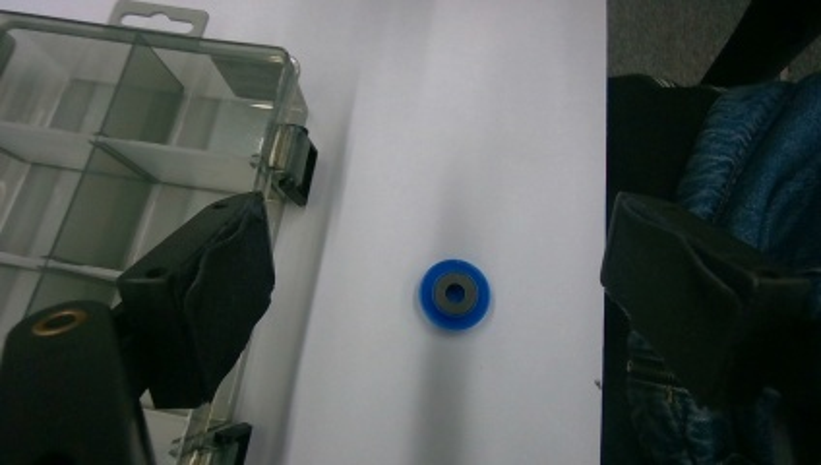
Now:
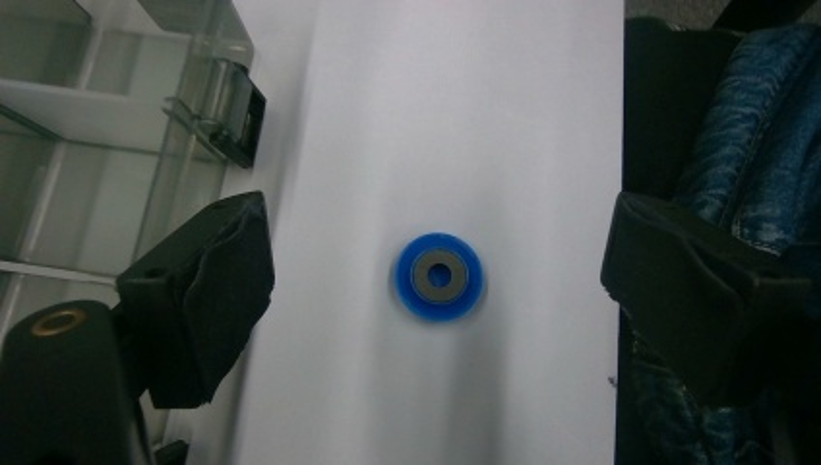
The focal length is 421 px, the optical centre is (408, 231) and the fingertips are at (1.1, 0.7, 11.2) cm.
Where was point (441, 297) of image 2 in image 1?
[456, 311]
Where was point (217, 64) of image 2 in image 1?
[288, 129]
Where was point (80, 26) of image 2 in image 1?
[175, 94]
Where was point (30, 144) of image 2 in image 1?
[136, 185]
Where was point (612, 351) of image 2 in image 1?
[598, 359]
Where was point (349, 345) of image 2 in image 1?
[381, 350]
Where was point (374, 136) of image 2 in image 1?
[403, 180]
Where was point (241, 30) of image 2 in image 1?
[301, 98]
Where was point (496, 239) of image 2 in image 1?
[502, 264]
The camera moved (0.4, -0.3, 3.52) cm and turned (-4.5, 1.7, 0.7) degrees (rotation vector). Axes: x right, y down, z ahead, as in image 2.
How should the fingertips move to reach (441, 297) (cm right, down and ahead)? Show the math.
Match in image 1: (456, 311)
Lens distortion: small
Corrected for the turn = (456, 311) rotated by (4.5, -1.7, -0.7) degrees = (444, 276)
Shift in y = 276 − 297 = -21 px
Pixels from centre = 276 − 231 = 45 px
Depth = (focal length × move down − pixels from centre × move ahead) ÷ shift = (421 × (-0.3) − 45 × 3.52) ÷ (-21) = (-126.3 − 158.4) ÷ (-21) = -284.7 ÷ (-21) = 13.6 cm
Right of the camera = (x − centre x) × depth ÷ focal length = (441 − 408) × 13.6 ÷ 421 = 1.1 cm
Down from the camera = (y − centre y) × depth ÷ focal length = (297 − 231) × 13.6 ÷ 421 = 2.1 cm
From the fingertips = (right, down, depth) − fingertips = (1.1, 2.1, 13.6) − (1.1, 0.7, 11.2) = (0.0, 1.4, 2.4) cm
Between the fingers? no
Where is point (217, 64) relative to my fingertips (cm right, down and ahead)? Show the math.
Match in image 1: (288, 129)
Lens distortion: small
Corrected for the turn = (288, 129) rotated by (4.5, -1.7, -0.7) degrees = (270, 94)
Shift in x = 270 − 217 = 53 px
Pixels from centre = 270 − 408 = -138 px
Depth = (focal length × move right − pixels from centre × move ahead) ÷ shift = (421 × 0.4 − (-138) × 3.52) ÷ 53 = (168.4 − (-485.76)) ÷ 53 = 654.16 ÷ 53 = 12.3 cm
Right of the camera = (x − centre x) × depth ÷ focal length = (217 − 408) × 12.3 ÷ 421 = -5.6 cm
Down from the camera = (y − centre y) × depth ÷ focal length = (64 − 231) × 12.3 ÷ 421 = -4.9 cm
From the fingertips = (right, down, depth) − fingertips = (-5.6, -4.9, 12.3) − (1.1, 0.7, 11.2) = (-6.7, -5.6, 1.1) cm
Between the fingers? no
